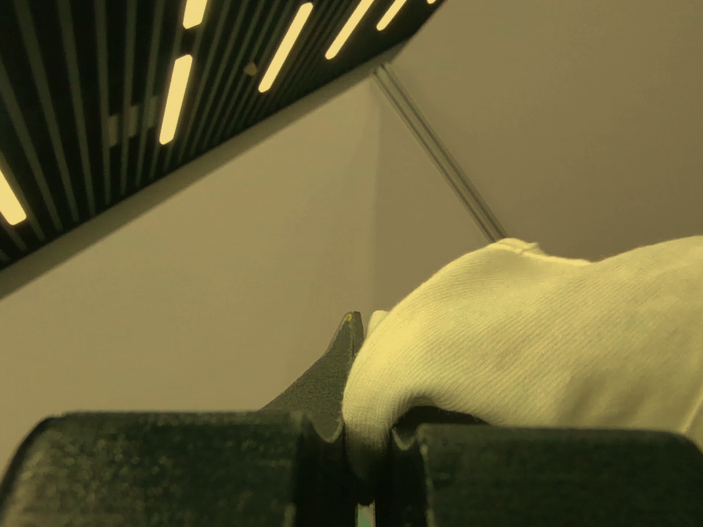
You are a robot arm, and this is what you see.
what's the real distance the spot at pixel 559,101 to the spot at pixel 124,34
about 82.1 inches

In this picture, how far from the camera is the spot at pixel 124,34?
about 85.6 inches

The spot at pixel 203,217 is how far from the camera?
about 30.6 inches

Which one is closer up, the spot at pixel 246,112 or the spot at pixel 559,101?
the spot at pixel 559,101

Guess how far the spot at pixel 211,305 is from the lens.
about 29.8 inches

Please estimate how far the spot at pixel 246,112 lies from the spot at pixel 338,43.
about 30.5 inches

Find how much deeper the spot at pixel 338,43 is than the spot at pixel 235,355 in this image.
about 96.0 inches

